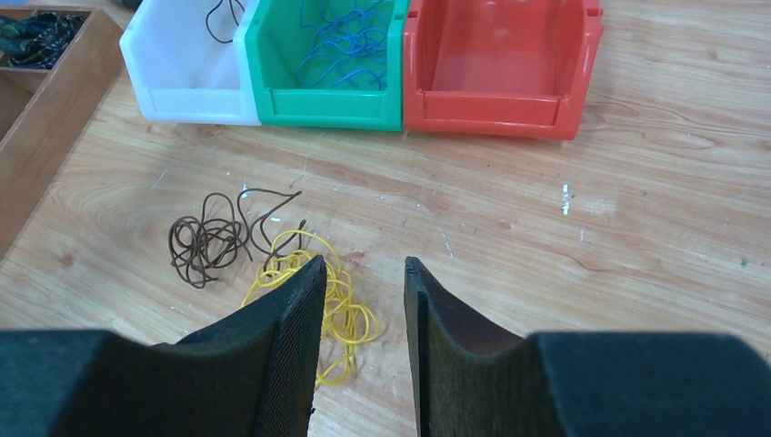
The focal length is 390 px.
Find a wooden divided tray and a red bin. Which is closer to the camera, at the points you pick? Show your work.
Wooden divided tray: at (49, 97), depth ≈ 37.6 cm
Red bin: at (499, 54), depth ≈ 33.5 cm
Depths: 33.5 < 37.6
Closer to the camera: red bin
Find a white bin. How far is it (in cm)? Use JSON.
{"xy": [188, 70], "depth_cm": 38.5}
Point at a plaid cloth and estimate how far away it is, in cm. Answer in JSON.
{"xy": [35, 38], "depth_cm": 38.1}
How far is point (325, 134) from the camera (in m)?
0.34
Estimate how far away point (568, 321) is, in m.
0.24
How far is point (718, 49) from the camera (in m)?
0.30
